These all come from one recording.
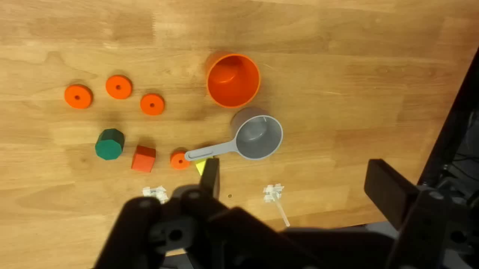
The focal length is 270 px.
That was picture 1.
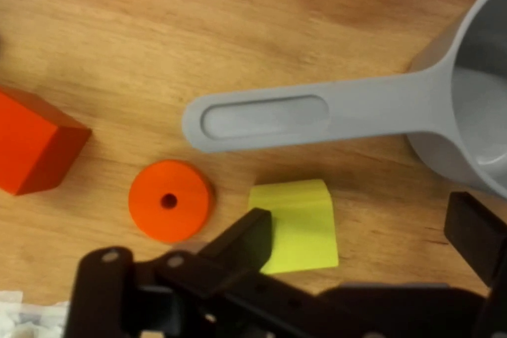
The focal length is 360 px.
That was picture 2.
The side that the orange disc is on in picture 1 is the left.
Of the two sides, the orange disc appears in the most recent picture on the left.
